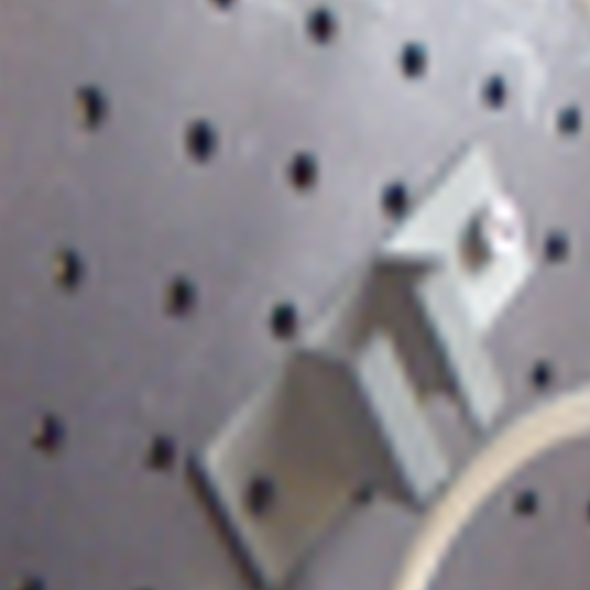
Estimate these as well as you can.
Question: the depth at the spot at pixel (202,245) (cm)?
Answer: 24.0

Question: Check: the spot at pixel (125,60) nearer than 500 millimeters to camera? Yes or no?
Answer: Yes.

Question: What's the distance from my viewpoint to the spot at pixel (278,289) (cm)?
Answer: 24.9

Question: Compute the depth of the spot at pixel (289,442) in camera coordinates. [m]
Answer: 0.249

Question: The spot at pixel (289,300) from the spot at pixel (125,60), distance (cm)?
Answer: 5.3

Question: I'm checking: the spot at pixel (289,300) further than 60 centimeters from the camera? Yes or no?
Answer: No.

